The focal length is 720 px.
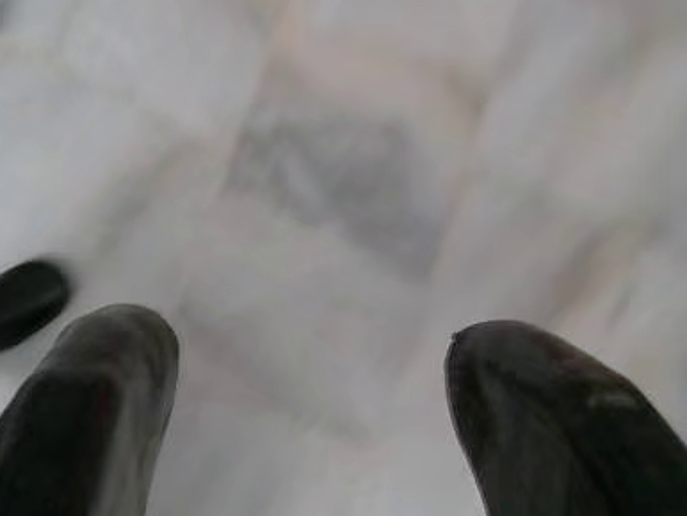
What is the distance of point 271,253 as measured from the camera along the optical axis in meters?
0.72

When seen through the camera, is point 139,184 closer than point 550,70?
Yes

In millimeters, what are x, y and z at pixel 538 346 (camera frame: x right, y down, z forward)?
(23, 11, 87)

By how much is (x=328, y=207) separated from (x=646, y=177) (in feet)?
1.21

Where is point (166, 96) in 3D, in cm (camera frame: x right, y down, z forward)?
(-18.8, -17.0, 75.1)

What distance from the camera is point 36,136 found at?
726 mm

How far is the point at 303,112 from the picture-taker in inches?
30.19

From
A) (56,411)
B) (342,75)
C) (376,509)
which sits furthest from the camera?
(342,75)

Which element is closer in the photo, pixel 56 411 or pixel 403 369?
pixel 56 411

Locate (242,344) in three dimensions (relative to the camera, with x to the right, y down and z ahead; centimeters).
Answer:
(-9.9, 8.4, 68.9)

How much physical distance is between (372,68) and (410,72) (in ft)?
0.14

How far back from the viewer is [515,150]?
80.7 cm

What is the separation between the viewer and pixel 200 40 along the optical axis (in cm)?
77.5

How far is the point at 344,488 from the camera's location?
67.0 cm

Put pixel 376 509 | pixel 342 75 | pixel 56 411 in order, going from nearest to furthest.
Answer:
pixel 56 411, pixel 376 509, pixel 342 75

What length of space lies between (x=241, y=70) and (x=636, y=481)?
75.4cm

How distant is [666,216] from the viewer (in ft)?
2.70

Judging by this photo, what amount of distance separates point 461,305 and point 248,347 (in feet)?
0.73

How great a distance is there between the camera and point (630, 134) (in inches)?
32.94

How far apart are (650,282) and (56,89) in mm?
674

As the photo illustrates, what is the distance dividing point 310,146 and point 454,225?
0.565 feet

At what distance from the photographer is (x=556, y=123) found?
826 mm

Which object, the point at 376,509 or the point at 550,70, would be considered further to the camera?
the point at 550,70
